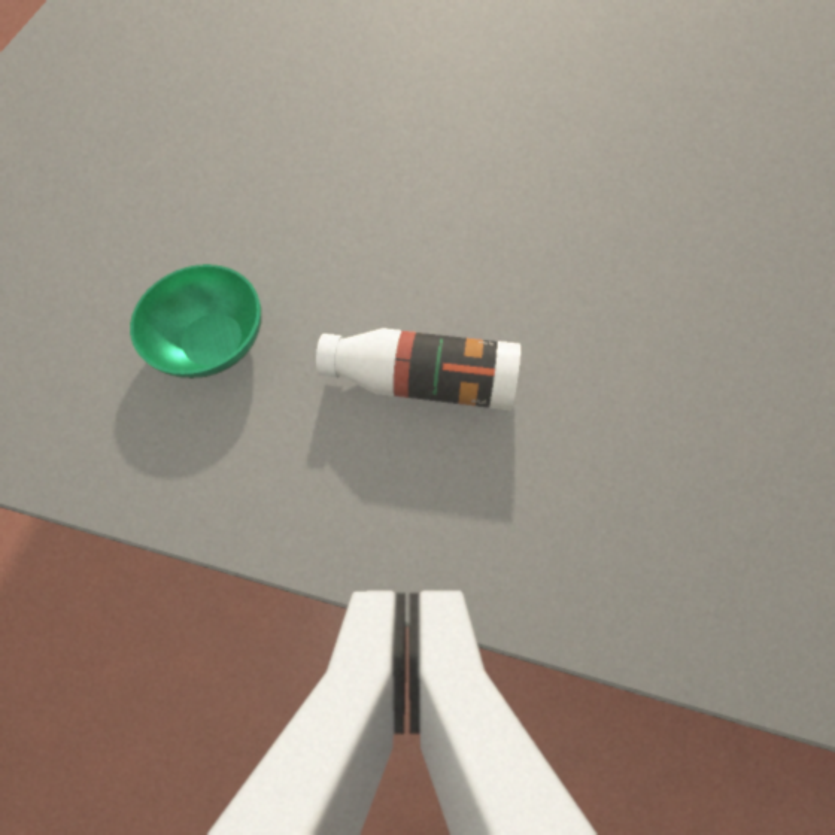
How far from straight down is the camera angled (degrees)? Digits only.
24
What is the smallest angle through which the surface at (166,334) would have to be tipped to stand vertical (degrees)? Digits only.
48
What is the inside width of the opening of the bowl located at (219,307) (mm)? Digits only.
90
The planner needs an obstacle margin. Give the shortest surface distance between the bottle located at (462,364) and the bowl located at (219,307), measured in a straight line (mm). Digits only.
49
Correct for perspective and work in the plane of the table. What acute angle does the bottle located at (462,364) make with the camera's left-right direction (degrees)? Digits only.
8
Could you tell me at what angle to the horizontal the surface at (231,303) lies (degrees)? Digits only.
41
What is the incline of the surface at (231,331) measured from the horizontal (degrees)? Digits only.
1
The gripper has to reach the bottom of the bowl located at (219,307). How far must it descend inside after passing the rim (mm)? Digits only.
31
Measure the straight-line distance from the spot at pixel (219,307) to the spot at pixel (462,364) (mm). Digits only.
207
